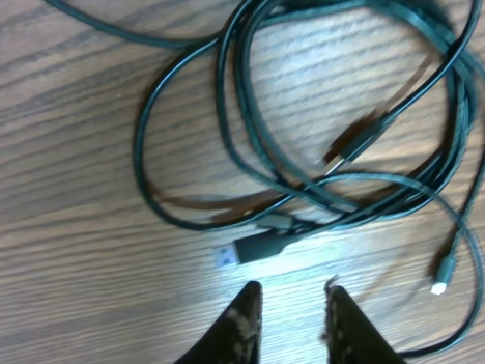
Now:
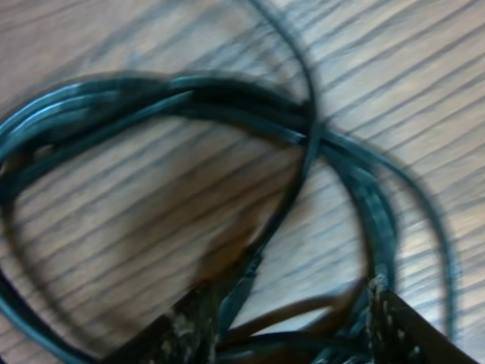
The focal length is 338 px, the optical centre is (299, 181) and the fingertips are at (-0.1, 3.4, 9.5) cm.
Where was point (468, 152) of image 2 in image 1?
out of view
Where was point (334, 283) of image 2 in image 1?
[415, 152]
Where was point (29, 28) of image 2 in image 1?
out of view
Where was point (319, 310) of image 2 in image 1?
[401, 166]
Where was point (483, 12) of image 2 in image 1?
out of view
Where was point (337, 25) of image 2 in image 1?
out of view
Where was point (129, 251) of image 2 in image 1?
[305, 94]
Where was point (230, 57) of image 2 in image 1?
out of view
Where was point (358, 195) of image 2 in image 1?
[456, 97]
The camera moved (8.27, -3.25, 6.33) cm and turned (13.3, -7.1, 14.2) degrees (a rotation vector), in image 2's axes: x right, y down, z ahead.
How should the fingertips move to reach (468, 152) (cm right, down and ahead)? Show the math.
In image 1: out of view, so can't triangulate
Depth ≈ 13.5 cm
Right of the camera = (x - centre x) * depth / focal length = (468 - 299) * 13.5 / 338 = 6.8 cm
Down from the camera = (y - centre y) * depth / focal length = (152 - 181) * 13.5 / 338 = -1.2 cm
From the fingertips = (right, down, depth) - fingertips = (6.8, -1.2, 13.5) - (-0.1, 3.4, 9.5) = (6.9, -4.6, 4.0) cm
Between the fingers? no
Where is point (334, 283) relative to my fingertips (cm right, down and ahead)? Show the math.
In image 1: (415, 152)
Lens distortion: small
Without the rotation = (415, 152) rotated by (-13.3, 7.1, -14.2) degrees = (462, 196)
Disparity in x = 462 - 334 = 128 px
Pixels from centre = 462 - 299 = 163 px
Depth = (focal length * move right - pixels from centre * move ahead) / disparity = (338 * 8.27 - 163 * 6.33) / 128 = (2795.26 - 1031.79) / 128 = 1763.47 / 128 = 13.8 cm
Right of the camera = (x - centre x) * depth / focal length = (334 - 299) * 13.8 / 338 = 1.4 cm
Down from the camera = (y - centre y) * depth / focal length = (283 - 181) * 13.8 / 338 = 4.2 cm
From the fingertips = (right, down, depth) - fingertips = (1.4, 4.2, 13.8) - (-0.1, 3.4, 9.5) = (1.5, 0.8, 4.3) cm
Between the fingers? no
